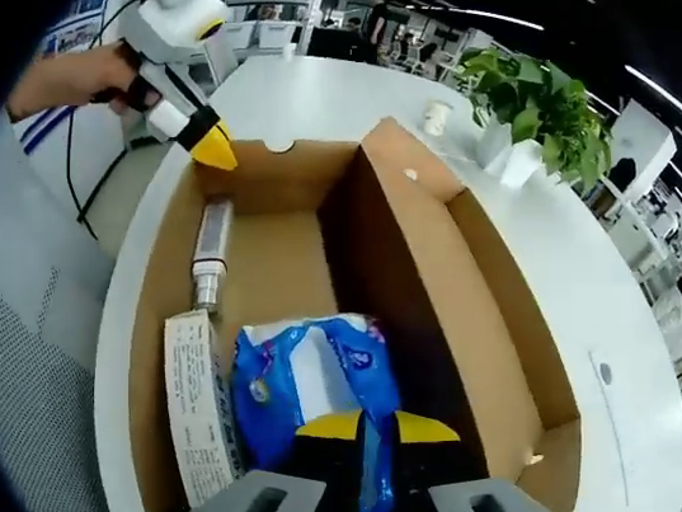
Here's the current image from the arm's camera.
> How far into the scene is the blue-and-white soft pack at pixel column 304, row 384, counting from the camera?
13 cm.
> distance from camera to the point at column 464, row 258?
25 cm.
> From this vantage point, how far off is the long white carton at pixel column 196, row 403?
10 cm.
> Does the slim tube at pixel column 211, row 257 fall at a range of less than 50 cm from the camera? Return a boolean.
True
